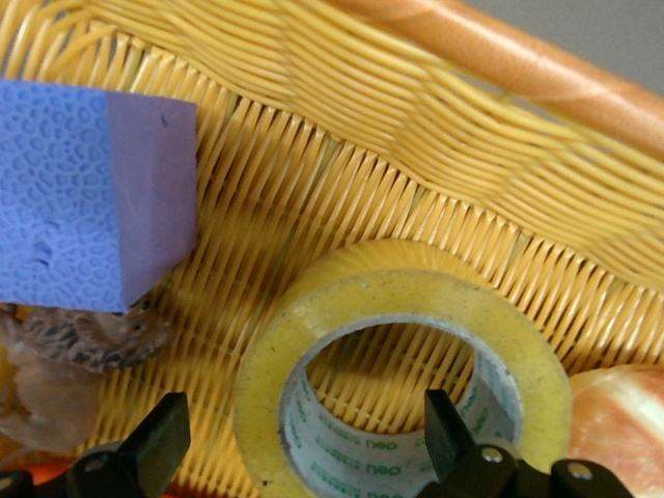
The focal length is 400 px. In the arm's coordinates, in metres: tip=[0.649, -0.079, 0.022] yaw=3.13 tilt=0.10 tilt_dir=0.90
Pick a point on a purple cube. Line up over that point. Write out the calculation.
Purple cube: pixel (84, 187)
Spot straight below the gripper: (313, 371)
Gap right in the picture ≈ -0.053 m
Gap up in the picture ≈ 0.087 m
Picture right, in the arm's axes = (cos(yaw), sin(yaw)) = (cos(3.13), sin(3.13)) = (-1.000, 0.012)
Picture up, in the arm's axes = (-sin(yaw), cos(yaw)) = (-0.012, -1.000)
Move = gap right × picture right + gap up × picture up = -0.053 × (-1.000, 0.012) + 0.087 × (-0.012, -1.000) = (0.052, -0.088) m
Target = tip + move = (0.649, -0.079) + (0.052, -0.088) = (0.701, -0.167) m
Distance to move = √(0.052² + (-0.088)²) = 0.102 m
Already lined up (within 0.02 m)? 0.102 ≥ 0.02, so no
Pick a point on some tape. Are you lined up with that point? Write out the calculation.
Tape: pixel (399, 278)
Spot straight below the gripper: (313, 371)
Gap right in the picture ≈ 0.032 m
Gap up in the picture ≈ 0.058 m
Picture right, in the arm's axes = (cos(yaw), sin(yaw)) = (cos(3.13), sin(3.13)) = (-1.000, 0.012)
Picture up, in the arm's axes = (-sin(yaw), cos(yaw)) = (-0.012, -1.000)
Move = gap right × picture right + gap up × picture up = 0.032 × (-1.000, 0.012) + 0.058 × (-0.012, -1.000) = (-0.033, -0.058) m
Target = tip + move = (0.649, -0.079) + (-0.033, -0.058) = (0.616, -0.137) m
Distance to move = √((-0.033)² + (-0.058)²) = 0.067 m
Lined up (within 0.02 m)? 0.067 ≥ 0.02, so no
